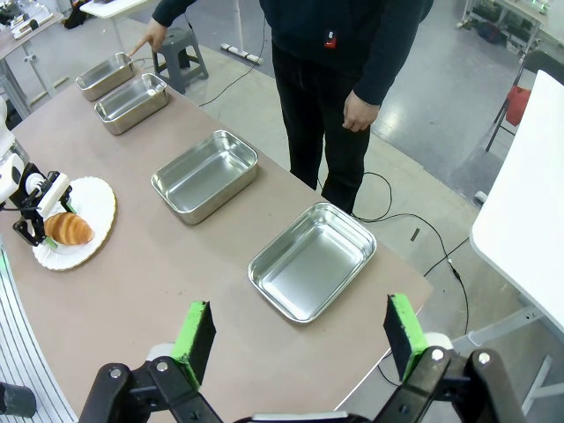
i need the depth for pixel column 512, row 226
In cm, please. That's 55.1 centimeters.
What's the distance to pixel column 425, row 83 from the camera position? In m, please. Somewhere near 2.245 meters.
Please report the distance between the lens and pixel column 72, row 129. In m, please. It's roughly 0.738 meters from the lens.
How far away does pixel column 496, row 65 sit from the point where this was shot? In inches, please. It's 98.4 inches away.
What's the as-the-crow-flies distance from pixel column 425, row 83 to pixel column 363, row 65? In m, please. That's roughly 1.964 meters.
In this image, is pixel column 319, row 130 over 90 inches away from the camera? No
